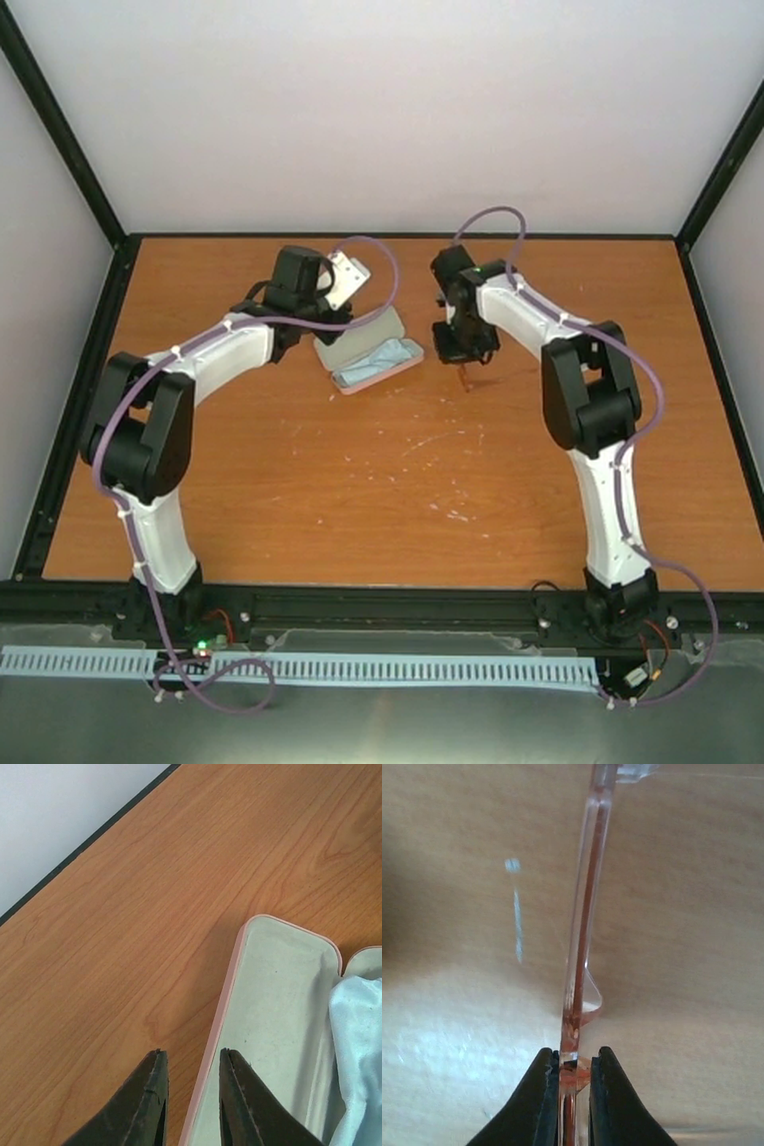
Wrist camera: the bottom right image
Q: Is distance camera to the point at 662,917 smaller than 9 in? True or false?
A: True
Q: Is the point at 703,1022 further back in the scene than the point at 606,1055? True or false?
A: True
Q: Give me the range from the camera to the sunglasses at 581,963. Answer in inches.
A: 4.1 in
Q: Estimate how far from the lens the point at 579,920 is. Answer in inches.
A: 4.0 in
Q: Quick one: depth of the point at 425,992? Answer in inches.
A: 4.3 in
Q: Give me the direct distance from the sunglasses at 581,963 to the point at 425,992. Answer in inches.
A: 2.2 in
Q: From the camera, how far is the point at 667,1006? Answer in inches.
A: 4.3 in
